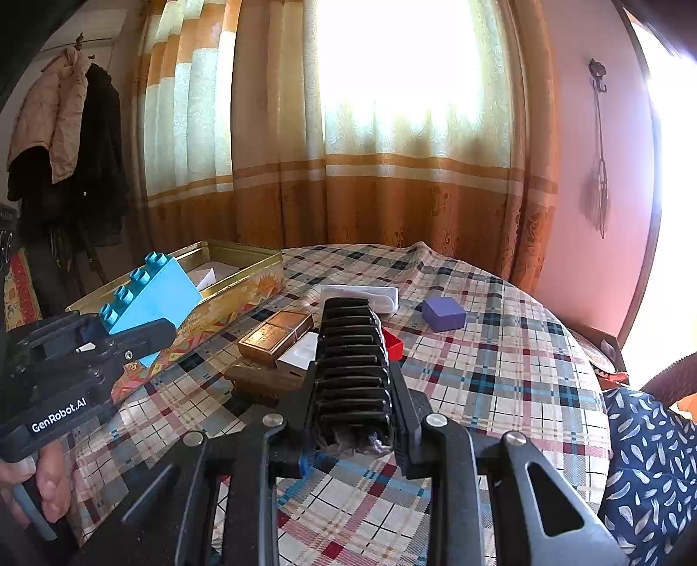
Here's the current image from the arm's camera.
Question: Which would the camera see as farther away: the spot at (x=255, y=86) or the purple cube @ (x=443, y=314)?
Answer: the spot at (x=255, y=86)

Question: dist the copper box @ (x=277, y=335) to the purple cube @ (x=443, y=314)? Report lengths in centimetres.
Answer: around 16.7 centimetres

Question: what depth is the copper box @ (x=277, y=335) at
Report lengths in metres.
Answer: around 0.241 metres

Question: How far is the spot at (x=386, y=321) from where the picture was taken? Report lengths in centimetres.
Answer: around 29.1 centimetres

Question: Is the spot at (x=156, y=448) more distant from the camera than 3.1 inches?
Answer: yep

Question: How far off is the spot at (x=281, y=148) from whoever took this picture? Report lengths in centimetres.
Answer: around 74.2 centimetres

